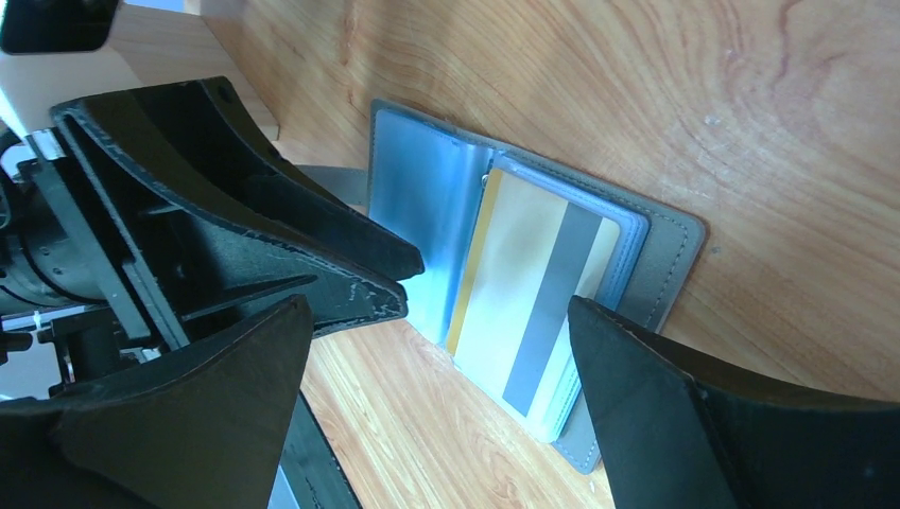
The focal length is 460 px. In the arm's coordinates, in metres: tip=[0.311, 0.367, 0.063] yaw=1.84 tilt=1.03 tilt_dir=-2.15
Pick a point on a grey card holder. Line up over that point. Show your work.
Grey card holder: pixel (429, 158)
Going straight down, the gripper lands at: (505, 286)
Error right in the image ≈ -0.042 m
Error up in the image ≈ 0.049 m
Image right, in the arm's axes = (cos(yaw), sin(yaw)) = (cos(1.84), sin(1.84)) = (-0.266, 0.964)
Image up, in the arm's axes = (-sin(yaw), cos(yaw)) = (-0.964, -0.266)
Move = error right × image right + error up × image up = -0.042 × (-0.266, 0.964) + 0.049 × (-0.964, -0.266) = (-0.036, -0.054) m
Target = tip + move = (0.311, 0.367) + (-0.036, -0.054) = (0.275, 0.313) m
Distance to move = √((-0.036)² + (-0.054)²) = 0.065 m
Lined up before moving (within 0.02 m)? 0.065 ≥ 0.02, so no
